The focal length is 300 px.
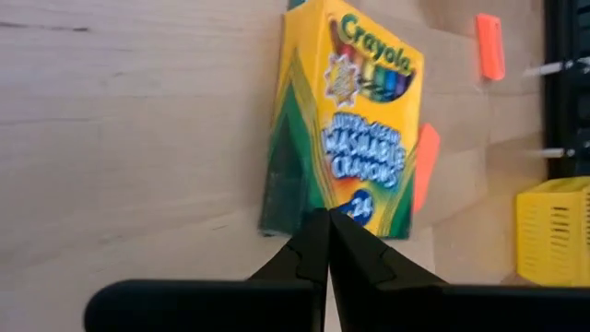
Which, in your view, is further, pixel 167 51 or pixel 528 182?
pixel 528 182

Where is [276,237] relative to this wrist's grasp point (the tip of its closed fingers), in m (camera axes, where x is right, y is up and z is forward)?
(-0.020, -0.012, 0.025)

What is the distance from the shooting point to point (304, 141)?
11.7cm

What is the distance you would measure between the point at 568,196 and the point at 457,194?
134 mm

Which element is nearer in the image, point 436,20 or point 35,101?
point 35,101

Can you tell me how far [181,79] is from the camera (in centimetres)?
10.8

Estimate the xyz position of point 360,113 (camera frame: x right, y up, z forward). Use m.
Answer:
(0.028, 0.024, 0.130)

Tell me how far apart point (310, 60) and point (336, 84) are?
15 mm

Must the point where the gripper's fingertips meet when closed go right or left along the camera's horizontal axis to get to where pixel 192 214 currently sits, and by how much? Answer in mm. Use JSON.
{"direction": "left", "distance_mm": 50}

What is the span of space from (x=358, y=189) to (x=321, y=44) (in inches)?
2.42

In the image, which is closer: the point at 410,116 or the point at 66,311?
the point at 66,311

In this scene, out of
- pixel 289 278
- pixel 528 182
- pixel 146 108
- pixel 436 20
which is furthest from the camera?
pixel 528 182

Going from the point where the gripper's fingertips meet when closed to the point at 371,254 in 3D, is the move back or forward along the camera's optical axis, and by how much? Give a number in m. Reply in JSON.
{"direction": "back", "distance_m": 0.040}

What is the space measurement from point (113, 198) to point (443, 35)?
0.791ft

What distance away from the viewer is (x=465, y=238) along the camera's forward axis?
25.1 cm

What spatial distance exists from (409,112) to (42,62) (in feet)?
0.478

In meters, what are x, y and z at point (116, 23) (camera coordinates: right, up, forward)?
(-0.059, 0.047, 0.095)

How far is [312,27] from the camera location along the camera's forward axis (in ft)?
0.392

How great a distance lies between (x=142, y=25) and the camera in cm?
10.0

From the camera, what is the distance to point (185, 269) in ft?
0.361

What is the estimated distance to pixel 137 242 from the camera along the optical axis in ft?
0.329

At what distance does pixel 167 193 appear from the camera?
10.6 centimetres

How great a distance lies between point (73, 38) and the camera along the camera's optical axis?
0.089 m

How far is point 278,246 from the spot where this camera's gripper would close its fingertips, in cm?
3.6

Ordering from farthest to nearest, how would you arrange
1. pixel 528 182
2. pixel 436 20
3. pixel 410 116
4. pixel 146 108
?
pixel 528 182 > pixel 436 20 > pixel 410 116 > pixel 146 108

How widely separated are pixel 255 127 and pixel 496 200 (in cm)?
27.6

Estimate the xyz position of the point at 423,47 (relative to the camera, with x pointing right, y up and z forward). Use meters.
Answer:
(0.088, 0.085, 0.208)
